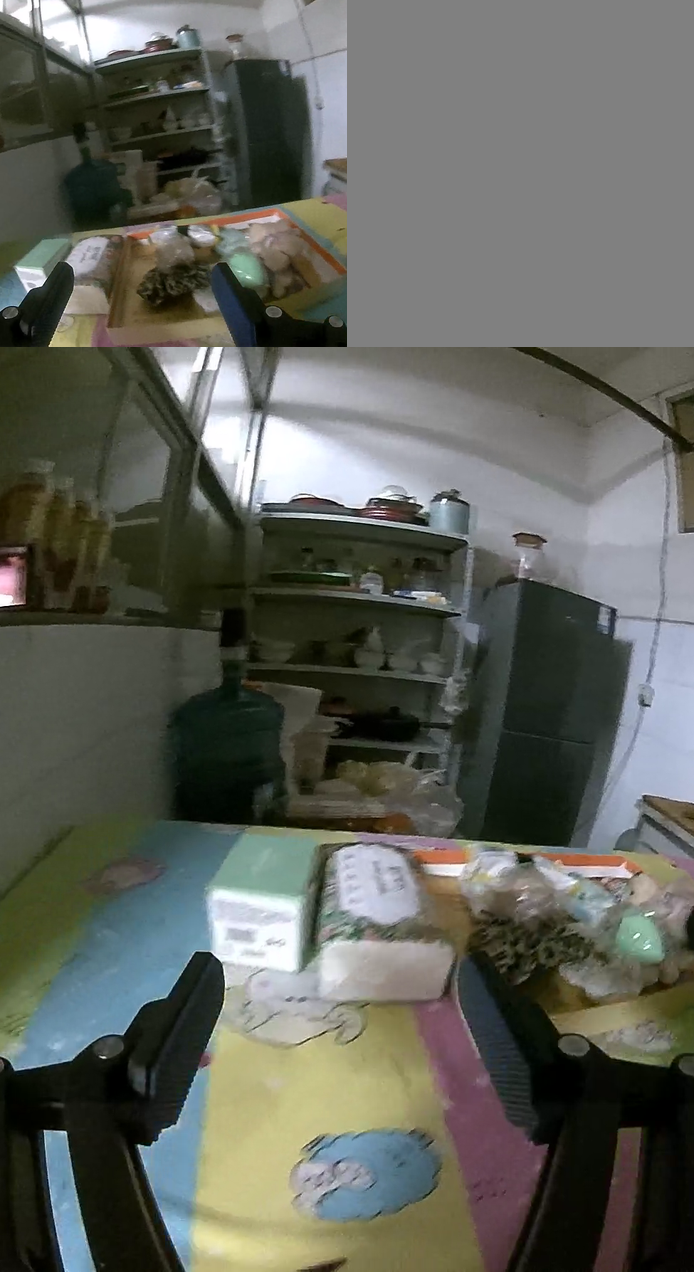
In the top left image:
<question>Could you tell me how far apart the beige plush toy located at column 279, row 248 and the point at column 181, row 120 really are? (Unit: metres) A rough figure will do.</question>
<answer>About 1.87 metres apart.</answer>
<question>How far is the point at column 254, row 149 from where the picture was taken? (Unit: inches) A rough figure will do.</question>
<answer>74 inches.</answer>
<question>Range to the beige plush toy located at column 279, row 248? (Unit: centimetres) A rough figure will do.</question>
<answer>Somewhere near 23 centimetres.</answer>
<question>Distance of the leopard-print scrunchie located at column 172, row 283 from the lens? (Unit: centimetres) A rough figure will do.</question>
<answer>Looks like 25 centimetres.</answer>
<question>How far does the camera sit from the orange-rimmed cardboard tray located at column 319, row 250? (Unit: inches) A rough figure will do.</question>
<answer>Somewhere near 11 inches.</answer>
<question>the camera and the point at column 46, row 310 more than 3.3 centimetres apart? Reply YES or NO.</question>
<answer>YES.</answer>
